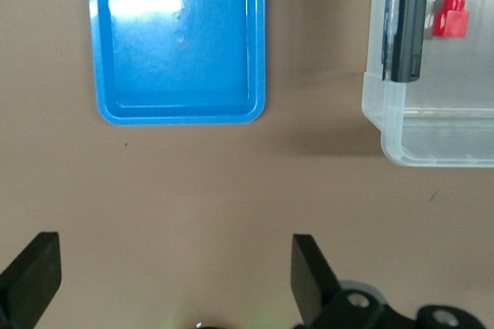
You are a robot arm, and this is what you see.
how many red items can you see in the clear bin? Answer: There's one red item visible in it.
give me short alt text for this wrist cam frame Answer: Gripper over a tan surface with two containers
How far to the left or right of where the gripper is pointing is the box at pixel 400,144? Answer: 249 mm right
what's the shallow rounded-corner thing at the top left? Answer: a blue plastic tray
